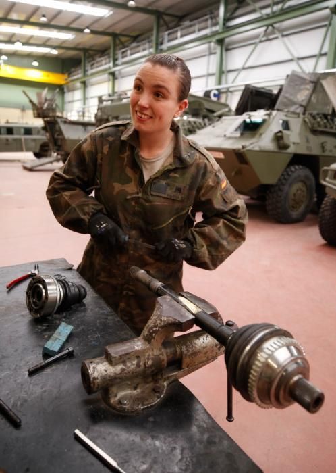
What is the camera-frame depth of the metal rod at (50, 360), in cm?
112.4
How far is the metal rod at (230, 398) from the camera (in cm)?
112.7
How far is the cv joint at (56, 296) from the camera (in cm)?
136.6
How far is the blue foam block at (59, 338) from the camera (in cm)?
120.1
